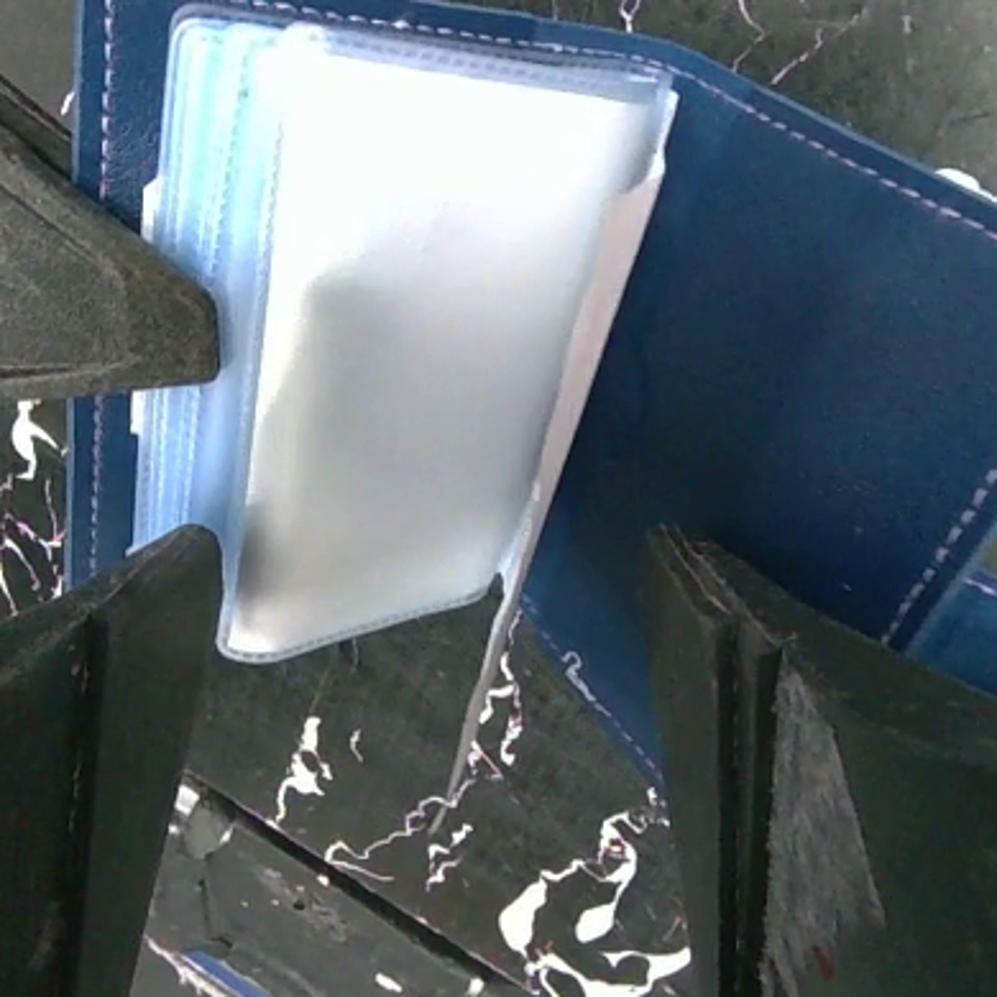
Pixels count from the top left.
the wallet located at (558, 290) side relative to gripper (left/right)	Right
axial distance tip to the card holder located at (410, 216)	0.8 inches
